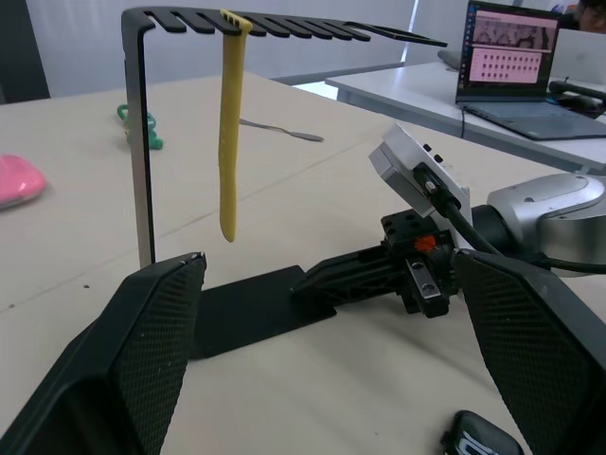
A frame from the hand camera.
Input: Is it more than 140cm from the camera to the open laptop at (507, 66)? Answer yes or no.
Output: No.
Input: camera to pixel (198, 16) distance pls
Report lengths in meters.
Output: 0.133m.
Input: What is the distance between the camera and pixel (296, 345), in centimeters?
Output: 23.0cm.
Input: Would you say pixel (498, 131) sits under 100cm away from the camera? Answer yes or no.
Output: Yes.
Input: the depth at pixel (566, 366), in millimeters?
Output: 61mm.
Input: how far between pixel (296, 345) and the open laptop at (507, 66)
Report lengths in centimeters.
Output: 98.1cm.
